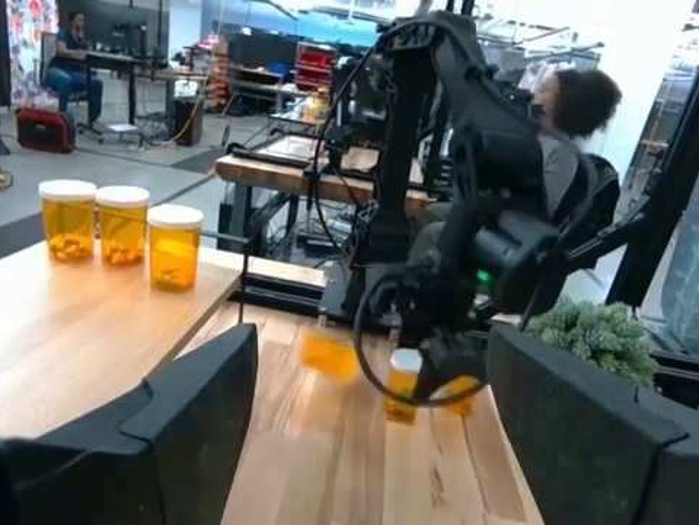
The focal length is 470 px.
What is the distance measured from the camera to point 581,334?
546mm

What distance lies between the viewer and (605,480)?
0.226 feet

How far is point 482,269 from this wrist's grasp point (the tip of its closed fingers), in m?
0.331

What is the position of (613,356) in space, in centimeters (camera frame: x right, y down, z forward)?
(29.8, 10.6, 53.4)

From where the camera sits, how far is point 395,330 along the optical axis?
0.699m

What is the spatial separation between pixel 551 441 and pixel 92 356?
312 mm

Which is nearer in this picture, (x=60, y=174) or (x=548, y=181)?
(x=548, y=181)

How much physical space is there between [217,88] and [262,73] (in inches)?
20.10

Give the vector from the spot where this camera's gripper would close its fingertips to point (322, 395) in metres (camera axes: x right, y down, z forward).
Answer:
(-0.039, 0.135, 0.437)

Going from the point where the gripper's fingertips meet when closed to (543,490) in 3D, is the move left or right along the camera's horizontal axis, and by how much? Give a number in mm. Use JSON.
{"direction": "right", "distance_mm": 27}

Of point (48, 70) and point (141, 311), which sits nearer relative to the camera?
point (141, 311)

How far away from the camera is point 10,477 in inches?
1.36

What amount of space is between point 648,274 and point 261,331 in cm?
53.5

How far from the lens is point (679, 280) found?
10.001 feet

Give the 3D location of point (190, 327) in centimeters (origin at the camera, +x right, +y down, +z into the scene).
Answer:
(-12.4, 5.0, 36.3)

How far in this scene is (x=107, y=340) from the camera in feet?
1.082

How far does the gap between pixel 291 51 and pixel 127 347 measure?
506.0cm

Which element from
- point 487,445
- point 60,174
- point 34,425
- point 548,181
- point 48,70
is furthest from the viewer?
point 48,70

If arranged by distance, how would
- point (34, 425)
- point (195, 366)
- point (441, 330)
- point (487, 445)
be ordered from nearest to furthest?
1. point (195, 366)
2. point (34, 425)
3. point (441, 330)
4. point (487, 445)

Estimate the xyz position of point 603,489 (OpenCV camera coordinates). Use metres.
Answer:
(0.037, 0.033, 0.069)

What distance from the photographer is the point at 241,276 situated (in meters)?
0.471

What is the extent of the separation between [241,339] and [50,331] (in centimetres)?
30.3

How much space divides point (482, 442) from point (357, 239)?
12.17 inches

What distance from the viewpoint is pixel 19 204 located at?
306.9cm

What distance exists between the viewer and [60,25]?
15.303 feet

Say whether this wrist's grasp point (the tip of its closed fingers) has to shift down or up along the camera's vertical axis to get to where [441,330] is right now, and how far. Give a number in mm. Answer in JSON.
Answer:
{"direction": "down", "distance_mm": 46}

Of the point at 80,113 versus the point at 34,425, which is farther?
the point at 80,113
